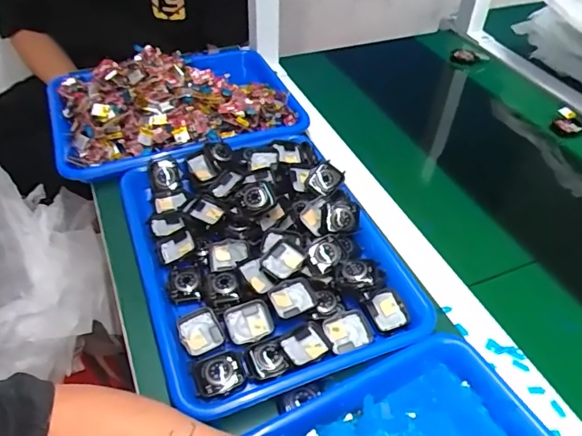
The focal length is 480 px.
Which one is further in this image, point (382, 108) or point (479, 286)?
point (382, 108)

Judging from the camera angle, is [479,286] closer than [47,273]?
Yes

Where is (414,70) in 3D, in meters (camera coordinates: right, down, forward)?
(0.263, -0.314, 1.027)

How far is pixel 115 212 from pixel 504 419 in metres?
0.49

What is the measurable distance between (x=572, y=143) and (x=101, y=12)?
0.96m

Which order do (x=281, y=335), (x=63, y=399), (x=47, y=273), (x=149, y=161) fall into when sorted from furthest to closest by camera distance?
(x=47, y=273)
(x=149, y=161)
(x=281, y=335)
(x=63, y=399)

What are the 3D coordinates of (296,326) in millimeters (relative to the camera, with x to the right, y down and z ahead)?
(5, 101, 453)

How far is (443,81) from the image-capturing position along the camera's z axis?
103.4 cm

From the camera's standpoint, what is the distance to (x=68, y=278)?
67.6 cm

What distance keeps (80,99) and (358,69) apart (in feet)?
1.83

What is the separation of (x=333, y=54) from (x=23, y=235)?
62.4 centimetres

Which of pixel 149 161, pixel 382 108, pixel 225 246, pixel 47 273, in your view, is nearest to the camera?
pixel 225 246

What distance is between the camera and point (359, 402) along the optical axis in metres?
0.41

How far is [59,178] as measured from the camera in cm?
81.3

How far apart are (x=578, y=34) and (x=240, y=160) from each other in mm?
588

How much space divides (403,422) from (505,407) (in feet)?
0.28

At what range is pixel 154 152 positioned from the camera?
23.94 inches

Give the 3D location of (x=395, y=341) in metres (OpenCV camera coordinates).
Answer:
(0.093, 0.110, 0.433)

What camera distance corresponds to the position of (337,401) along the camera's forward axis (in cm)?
39.7

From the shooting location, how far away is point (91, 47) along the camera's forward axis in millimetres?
1171

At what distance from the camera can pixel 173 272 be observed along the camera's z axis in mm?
500

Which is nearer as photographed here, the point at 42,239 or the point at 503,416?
the point at 503,416

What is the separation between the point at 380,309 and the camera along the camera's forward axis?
47.8 centimetres
